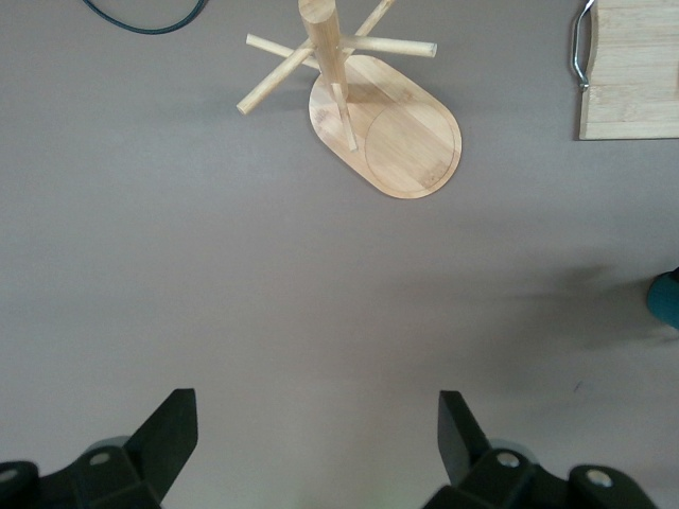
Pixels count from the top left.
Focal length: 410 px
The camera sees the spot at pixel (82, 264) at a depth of 600 mm.
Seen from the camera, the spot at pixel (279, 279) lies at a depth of 595 mm.
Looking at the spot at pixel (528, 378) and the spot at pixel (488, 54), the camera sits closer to the spot at pixel (488, 54).
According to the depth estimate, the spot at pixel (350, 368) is 618 mm from the camera.
